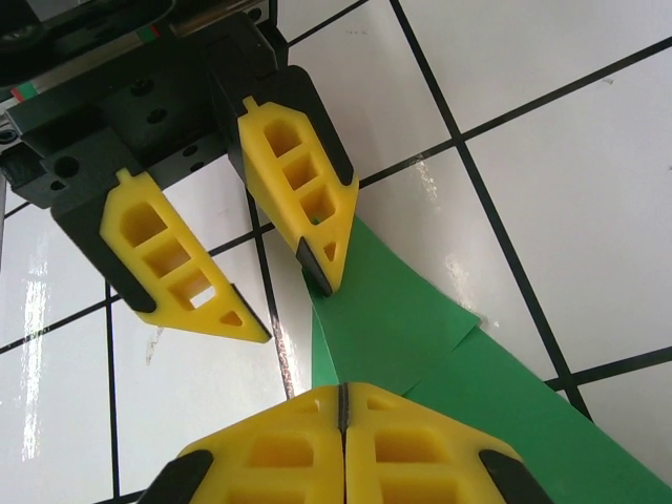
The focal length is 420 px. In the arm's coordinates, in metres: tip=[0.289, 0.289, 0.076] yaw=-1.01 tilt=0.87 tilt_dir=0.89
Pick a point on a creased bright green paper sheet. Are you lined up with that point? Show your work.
Creased bright green paper sheet: at (368, 333)
Spot straight below the gripper: (409, 406)
Gap right in the image ≈ -0.011 m
Gap up in the image ≈ 0.026 m
Image right, in the arm's axes = (cos(yaw), sin(yaw)) = (cos(-1.01), sin(-1.01)) = (0.532, -0.847)
Image up, in the arm's axes = (-sin(yaw), cos(yaw)) = (0.847, 0.532)
Move = gap right × image right + gap up × image up = -0.011 × (0.532, -0.847) + 0.026 × (0.847, 0.532) = (0.016, 0.023) m
New position = tip + move = (0.289, 0.289) + (0.016, 0.023) = (0.305, 0.312) m
Length of the move = √(0.016² + 0.023²) = 0.028 m
Lined up (within 0.02 m)? 0.028 ≥ 0.02, so no
